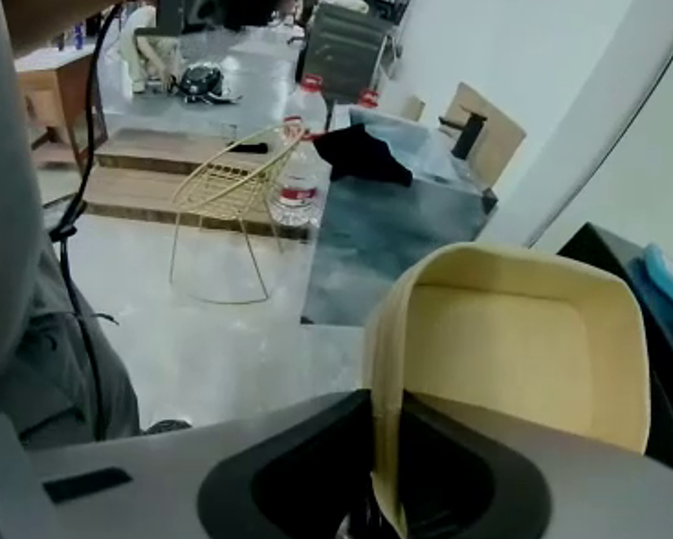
Q1. Taking depth into account, what's the distance between the beige container near (521, 349) and point (217, 149)?
A: 0.652m
B: 1.120m
C: 3.306m
D: 1.925m
A1. D

Q2. How far is the beige container near (521, 349) from where the picture was taken?
A: 0.132m
B: 0.186m
A2. A

Q3. Could you estimate how far point (464, 319) is from the camera?
A: 0.062m
B: 0.277m
C: 0.583m
D: 0.131m
A3. D

Q4. Depth check: which is nearer the camera, point (195, 32) or point (483, 63)?
A: point (483, 63)
B: point (195, 32)
A4. A

Q5. How far apart, point to point, are point (602, 244) and point (464, 319)?
A: 0.169m
B: 0.064m
C: 0.104m
A5. A

Q6. Let me check the distance from point (195, 32) to point (628, 340).
A: 5.525m
B: 9.431m
A6. A

